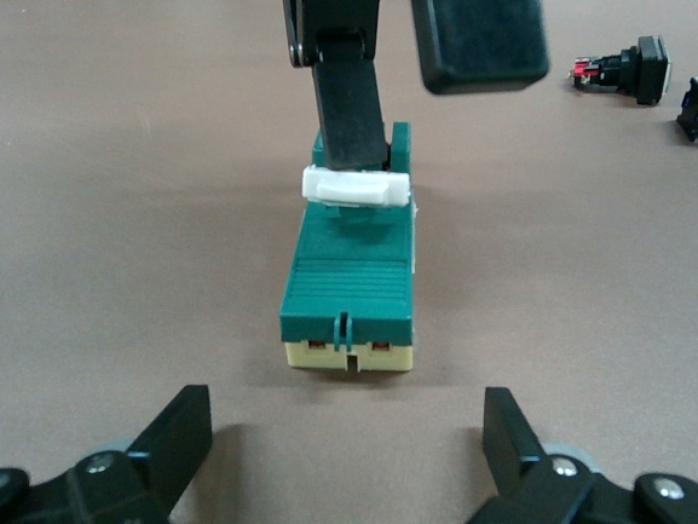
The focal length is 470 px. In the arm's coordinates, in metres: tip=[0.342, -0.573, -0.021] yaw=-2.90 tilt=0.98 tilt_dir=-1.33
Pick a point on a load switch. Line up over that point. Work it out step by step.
Load switch: pixel (349, 287)
Where the gripper would land: (346, 416)
Gap right in the picture ≈ 0.003 m
Gap up in the picture ≈ 0.024 m
Picture right, in the arm's axes = (cos(yaw), sin(yaw)) = (cos(-2.90), sin(-2.90)) = (-0.971, -0.239)
Picture up, in the arm's axes = (-sin(yaw), cos(yaw)) = (0.239, -0.971)
Move = gap right × picture right + gap up × picture up = 0.003 × (-0.971, -0.239) + 0.024 × (0.239, -0.971) = (0.003, -0.024) m
Goal = tip + move = (0.342, -0.573) + (0.003, -0.024) = (0.345, -0.597) m
Distance to move = √(0.003² + (-0.024)²) = 0.024 m
Lined up already (within 0.02 m)? 0.024 ≥ 0.02, so no
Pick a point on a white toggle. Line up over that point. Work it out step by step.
White toggle: pixel (353, 186)
Where the gripper would land: (346, 416)
Gap right in the picture ≈ 0.005 m
Gap up in the picture ≈ 0.052 m
Picture right, in the arm's axes = (cos(yaw), sin(yaw)) = (cos(-2.90), sin(-2.90)) = (-0.971, -0.239)
Picture up, in the arm's axes = (-sin(yaw), cos(yaw)) = (0.239, -0.971)
Move = gap right × picture right + gap up × picture up = 0.005 × (-0.971, -0.239) + 0.052 × (0.239, -0.971) = (0.008, -0.052) m
Goal = tip + move = (0.342, -0.573) + (0.008, -0.052) = (0.350, -0.625) m
Distance to move = √(0.008² + (-0.052)²) = 0.053 m
Lined up already (within 0.02 m)? 0.053 ≥ 0.02, so no
